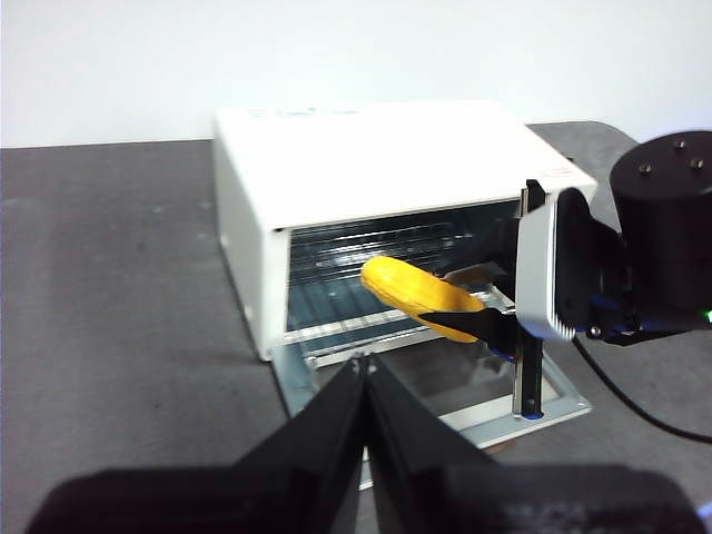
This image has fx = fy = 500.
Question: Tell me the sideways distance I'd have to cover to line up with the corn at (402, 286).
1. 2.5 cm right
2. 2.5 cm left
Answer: 1

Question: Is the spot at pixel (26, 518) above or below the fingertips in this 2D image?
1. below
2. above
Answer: 1

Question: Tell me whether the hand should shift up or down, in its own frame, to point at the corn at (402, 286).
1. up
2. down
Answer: 2

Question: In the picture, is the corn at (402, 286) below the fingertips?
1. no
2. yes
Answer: 1

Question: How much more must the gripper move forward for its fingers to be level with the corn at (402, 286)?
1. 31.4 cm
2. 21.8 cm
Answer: 2

